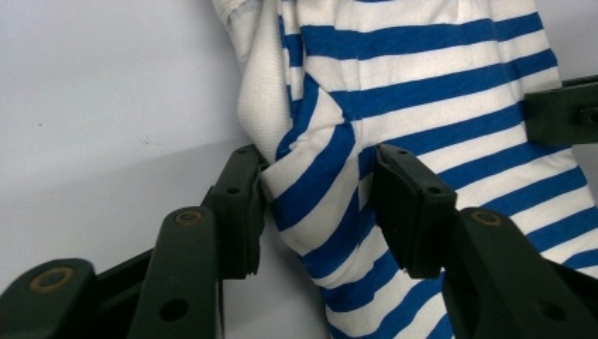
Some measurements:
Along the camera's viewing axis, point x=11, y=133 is 8.6 centimeters out.
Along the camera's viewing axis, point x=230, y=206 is 6.7 centimeters out.
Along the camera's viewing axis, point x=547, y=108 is 12.7 centimeters out.
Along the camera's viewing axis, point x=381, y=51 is 10.1 centimeters out.
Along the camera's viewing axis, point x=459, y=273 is 6.4 centimeters out.
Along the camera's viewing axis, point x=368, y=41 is 9.9 centimeters out.
